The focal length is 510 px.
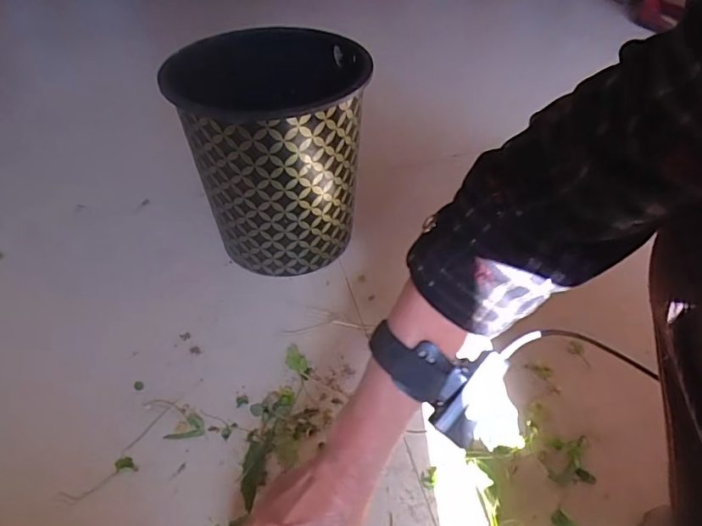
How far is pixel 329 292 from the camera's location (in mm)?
639

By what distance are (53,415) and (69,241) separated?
331 millimetres

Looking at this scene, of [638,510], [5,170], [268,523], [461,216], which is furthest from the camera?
[5,170]

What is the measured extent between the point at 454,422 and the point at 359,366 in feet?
0.70

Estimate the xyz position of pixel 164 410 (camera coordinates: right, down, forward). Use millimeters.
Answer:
(-191, 150, 521)

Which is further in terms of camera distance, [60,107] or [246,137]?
[60,107]

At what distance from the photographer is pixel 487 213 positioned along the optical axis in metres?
0.29

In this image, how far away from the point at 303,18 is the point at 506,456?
78.44 inches

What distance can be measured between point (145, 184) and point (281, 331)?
3.484ft

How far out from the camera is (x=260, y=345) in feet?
1.90

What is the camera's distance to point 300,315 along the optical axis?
2.000 ft

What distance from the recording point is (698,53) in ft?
0.59

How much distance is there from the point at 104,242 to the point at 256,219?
333 mm

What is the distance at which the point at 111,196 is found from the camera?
4.685ft

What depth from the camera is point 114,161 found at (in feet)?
4.71

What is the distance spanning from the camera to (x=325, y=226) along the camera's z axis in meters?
0.62

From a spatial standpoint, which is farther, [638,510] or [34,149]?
[34,149]

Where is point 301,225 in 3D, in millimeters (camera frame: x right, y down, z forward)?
(-58, -44, 596)

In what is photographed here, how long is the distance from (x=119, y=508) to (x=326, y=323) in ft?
0.90

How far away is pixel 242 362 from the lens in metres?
0.56

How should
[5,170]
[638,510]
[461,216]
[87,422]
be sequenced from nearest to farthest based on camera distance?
[461,216], [638,510], [87,422], [5,170]

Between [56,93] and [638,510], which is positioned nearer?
[638,510]

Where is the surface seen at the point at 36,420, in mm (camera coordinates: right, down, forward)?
(-322, 161, 521)
